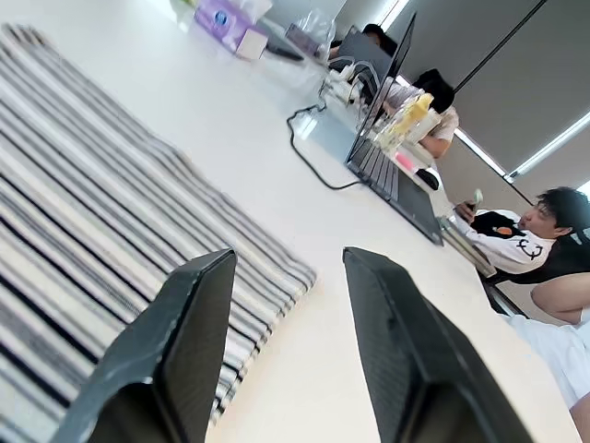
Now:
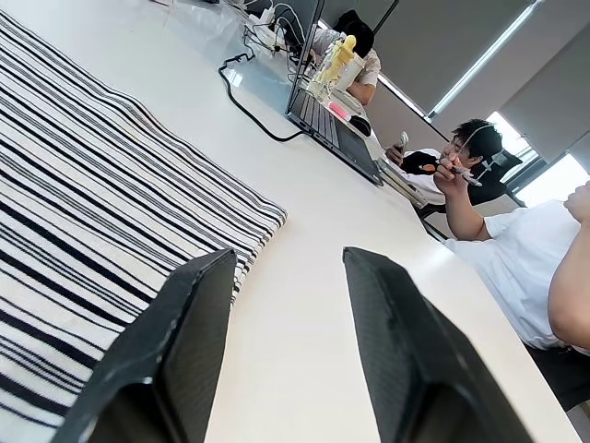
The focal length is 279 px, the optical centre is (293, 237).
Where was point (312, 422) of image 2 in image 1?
out of view
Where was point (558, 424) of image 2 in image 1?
out of view
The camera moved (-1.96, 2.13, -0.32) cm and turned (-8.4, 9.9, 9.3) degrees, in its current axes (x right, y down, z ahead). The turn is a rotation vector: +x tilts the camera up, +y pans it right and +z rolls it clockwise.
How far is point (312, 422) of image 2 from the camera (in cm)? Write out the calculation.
Same point in image 1: out of view, so can't triangulate
Depth ≈ 15.6 cm
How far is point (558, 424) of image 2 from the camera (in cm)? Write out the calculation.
Same point in image 1: out of view, so can't triangulate
Depth ≈ 39.1 cm
